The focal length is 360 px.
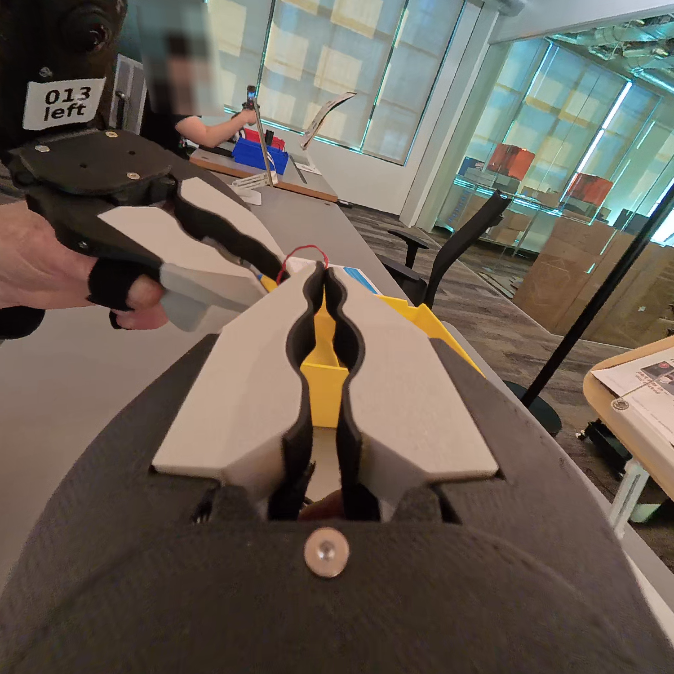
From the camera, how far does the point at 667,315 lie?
3.413 meters

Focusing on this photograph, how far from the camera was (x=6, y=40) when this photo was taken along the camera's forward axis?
0.132 metres

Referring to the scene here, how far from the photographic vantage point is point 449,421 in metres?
0.076

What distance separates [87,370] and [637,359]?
1.959 feet

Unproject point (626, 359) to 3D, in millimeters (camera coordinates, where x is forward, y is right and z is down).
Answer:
(401, 307, 20)

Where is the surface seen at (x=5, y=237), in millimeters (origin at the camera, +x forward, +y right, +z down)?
(186, -181, -55)

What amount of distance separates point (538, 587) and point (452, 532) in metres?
0.011

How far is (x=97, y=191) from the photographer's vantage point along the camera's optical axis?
166 millimetres

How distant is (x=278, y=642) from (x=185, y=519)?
0.023 metres

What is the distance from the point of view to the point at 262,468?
6.9 cm

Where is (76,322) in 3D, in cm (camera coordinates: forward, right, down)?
(46.6, -34.6, -2.2)

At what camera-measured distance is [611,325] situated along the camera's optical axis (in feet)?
10.903

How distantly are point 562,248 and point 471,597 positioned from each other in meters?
3.747

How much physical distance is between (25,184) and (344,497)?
0.206 meters

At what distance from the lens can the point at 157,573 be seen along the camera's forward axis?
0.050 m

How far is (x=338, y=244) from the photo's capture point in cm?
126.9

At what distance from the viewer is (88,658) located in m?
0.043

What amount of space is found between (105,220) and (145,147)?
0.070 m
